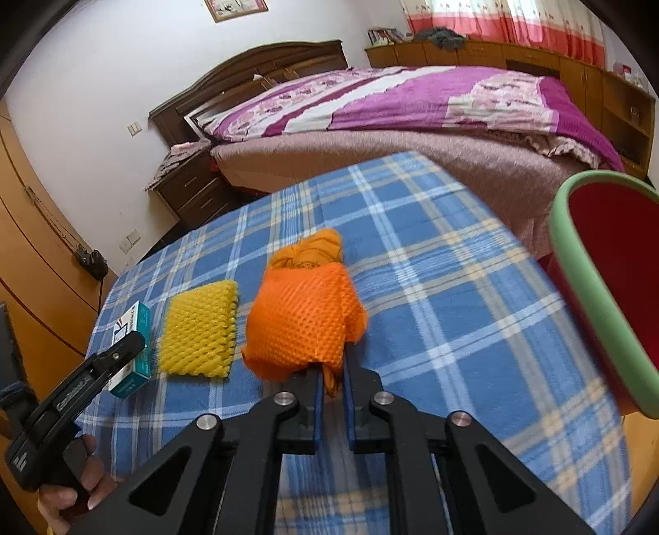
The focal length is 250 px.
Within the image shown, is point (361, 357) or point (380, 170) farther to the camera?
point (380, 170)

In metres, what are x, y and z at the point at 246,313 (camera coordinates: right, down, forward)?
(-0.068, 0.023, 0.197)

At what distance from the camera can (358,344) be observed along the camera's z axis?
151mm

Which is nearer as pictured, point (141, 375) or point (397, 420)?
point (397, 420)

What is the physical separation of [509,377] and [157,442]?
0.252m

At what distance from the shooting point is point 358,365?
0.100 m

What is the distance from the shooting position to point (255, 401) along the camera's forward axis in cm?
14.6

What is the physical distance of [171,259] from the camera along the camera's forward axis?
1.012 ft

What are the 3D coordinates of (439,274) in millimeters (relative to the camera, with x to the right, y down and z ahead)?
(75, -8, 164)

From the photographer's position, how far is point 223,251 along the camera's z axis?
270mm

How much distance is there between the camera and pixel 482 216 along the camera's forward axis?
18.4 centimetres

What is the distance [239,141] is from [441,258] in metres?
1.431

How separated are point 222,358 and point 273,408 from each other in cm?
11.2

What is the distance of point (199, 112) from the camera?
132.9cm

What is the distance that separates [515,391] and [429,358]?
0.183ft

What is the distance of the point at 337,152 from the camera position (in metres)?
0.713

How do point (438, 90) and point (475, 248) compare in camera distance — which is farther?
point (438, 90)

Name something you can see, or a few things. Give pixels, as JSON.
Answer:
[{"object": "bin", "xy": [593, 284]}, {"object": "orange net", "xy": [302, 319]}]
